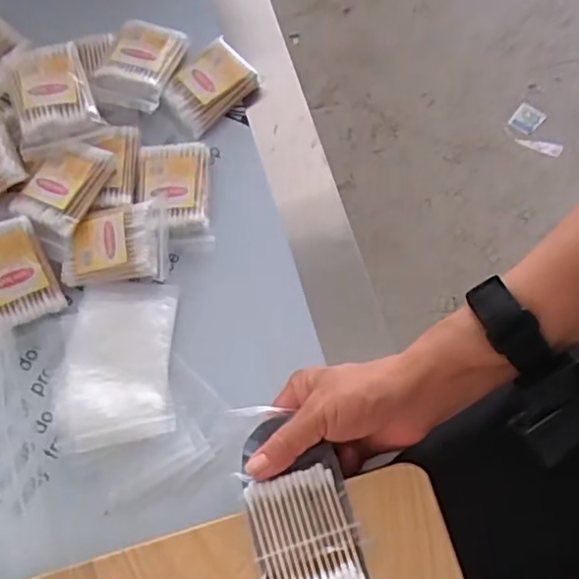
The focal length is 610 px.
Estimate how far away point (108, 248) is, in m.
0.450
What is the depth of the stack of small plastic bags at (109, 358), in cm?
44.1
